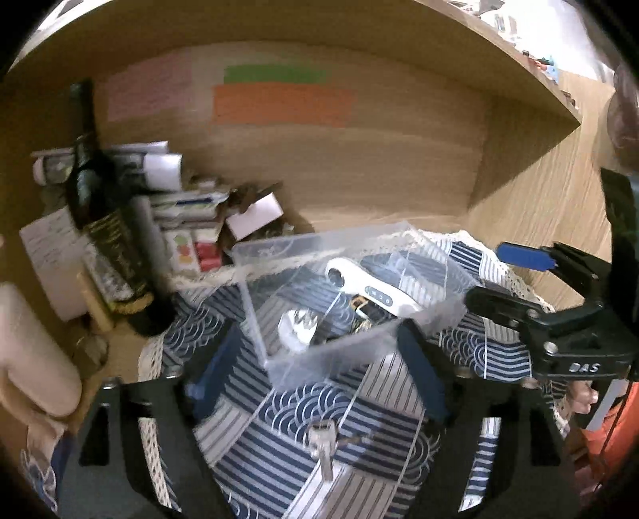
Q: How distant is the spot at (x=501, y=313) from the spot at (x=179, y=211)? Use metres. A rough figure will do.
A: 0.30 m
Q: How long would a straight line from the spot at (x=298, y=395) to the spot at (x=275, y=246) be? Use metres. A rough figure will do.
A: 0.17 m
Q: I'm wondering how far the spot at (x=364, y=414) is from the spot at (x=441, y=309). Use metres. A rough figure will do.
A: 0.13 m
